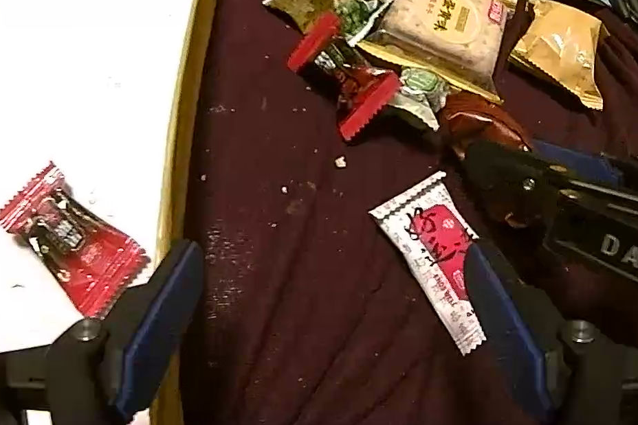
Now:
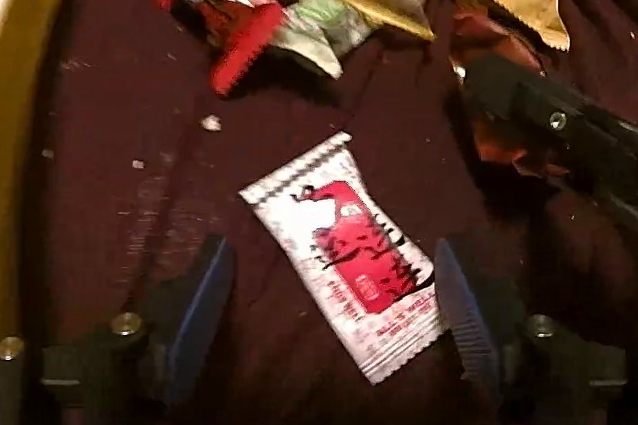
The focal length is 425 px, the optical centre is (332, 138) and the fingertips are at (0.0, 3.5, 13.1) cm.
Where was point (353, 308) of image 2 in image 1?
[450, 295]
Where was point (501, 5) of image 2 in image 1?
[549, 75]
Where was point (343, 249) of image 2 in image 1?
[444, 252]
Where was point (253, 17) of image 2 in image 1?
[376, 83]
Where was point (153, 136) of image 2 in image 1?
[294, 169]
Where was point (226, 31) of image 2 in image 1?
[355, 93]
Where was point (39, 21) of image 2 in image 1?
[198, 72]
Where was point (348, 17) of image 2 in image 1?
[439, 85]
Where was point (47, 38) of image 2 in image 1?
[200, 86]
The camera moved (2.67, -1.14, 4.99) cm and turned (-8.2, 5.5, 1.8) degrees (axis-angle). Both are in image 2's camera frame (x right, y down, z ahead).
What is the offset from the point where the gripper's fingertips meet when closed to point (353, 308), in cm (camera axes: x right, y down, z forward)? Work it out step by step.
Same point in image 1: (450, 295)
Lens distortion: too large to triangulate
Depth by eye: about 11.6 cm
Right of the camera: about 0.6 cm
Down from the camera: about 4.9 cm
From the fingertips = (right, down, depth) - fingertips = (0.6, 4.9, 11.6) - (0.0, 3.5, 13.1) = (0.6, 1.4, -1.5) cm
Between the fingers? maybe
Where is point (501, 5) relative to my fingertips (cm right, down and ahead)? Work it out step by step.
Same point in image 1: (549, 75)
Lens distortion: too large to triangulate
Depth by eye: about 18.4 cm
Right of the camera: about 8.1 cm
Down from the camera: about -6.4 cm
From the fingertips = (right, down, depth) - fingertips = (8.1, -6.4, 18.4) - (0.0, 3.5, 13.1) = (8.1, -9.9, 5.3) cm
Between the fingers? no
